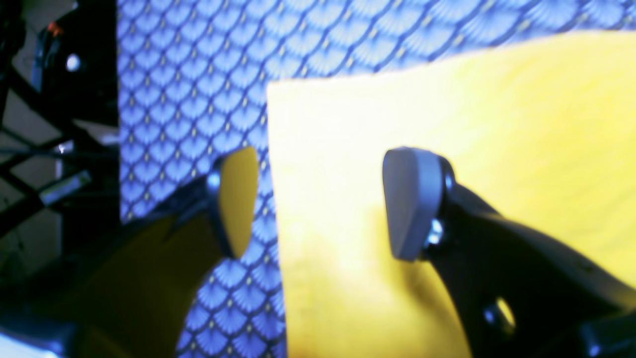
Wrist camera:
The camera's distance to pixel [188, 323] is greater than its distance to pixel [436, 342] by 7.0 cm.
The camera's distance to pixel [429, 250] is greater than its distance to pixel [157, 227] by 2.1 cm.
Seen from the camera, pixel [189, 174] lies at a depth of 25.9 cm.
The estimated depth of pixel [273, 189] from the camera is 22.8 cm.
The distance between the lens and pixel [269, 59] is 23.8 cm.
